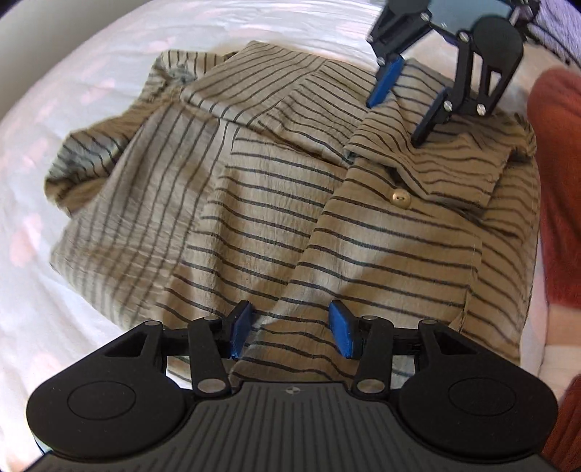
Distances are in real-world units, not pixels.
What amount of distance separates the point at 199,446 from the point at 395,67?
257 mm

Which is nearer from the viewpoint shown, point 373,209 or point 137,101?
point 373,209

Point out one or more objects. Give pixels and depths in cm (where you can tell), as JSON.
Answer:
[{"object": "white bedsheet", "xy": [73, 73]}, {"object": "tan striped shirt", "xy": [291, 203], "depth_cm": 15.9}, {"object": "red sleeve", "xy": [559, 182]}, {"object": "brass-coloured button", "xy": [400, 199]}]

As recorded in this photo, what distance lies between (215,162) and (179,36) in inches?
14.21

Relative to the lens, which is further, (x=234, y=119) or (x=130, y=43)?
(x=130, y=43)

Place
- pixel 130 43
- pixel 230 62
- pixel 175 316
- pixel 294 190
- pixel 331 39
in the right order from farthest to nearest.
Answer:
pixel 130 43 > pixel 331 39 > pixel 230 62 > pixel 294 190 > pixel 175 316

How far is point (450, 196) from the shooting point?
143 millimetres

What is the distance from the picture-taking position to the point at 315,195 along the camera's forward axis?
158 mm

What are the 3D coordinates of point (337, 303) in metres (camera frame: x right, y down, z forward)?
(0.020, 0.028, 0.122)

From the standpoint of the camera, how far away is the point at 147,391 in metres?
0.050

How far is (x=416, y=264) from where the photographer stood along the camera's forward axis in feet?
0.413

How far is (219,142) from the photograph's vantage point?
0.181 m

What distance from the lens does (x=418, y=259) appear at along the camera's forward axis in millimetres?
126

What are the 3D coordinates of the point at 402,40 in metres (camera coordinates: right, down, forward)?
(0.088, -0.162, 0.159)

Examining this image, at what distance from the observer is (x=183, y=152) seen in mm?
177

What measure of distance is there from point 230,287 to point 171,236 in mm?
54

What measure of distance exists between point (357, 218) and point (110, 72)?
0.464 m

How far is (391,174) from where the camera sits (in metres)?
0.157
